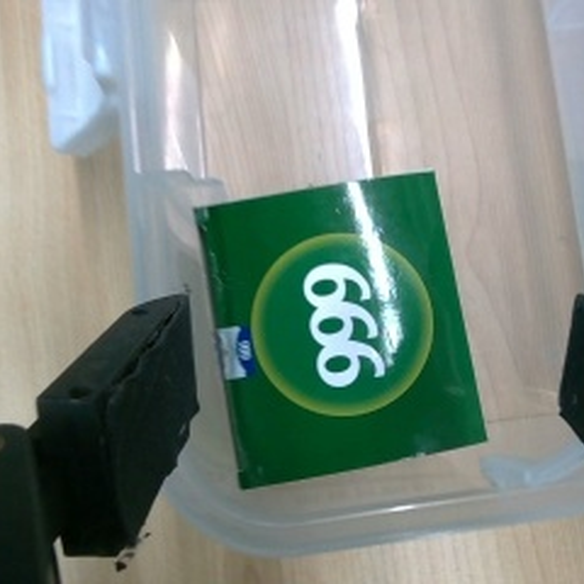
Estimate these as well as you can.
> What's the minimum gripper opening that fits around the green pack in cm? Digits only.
7.3
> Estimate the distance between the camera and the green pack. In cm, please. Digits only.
16.0
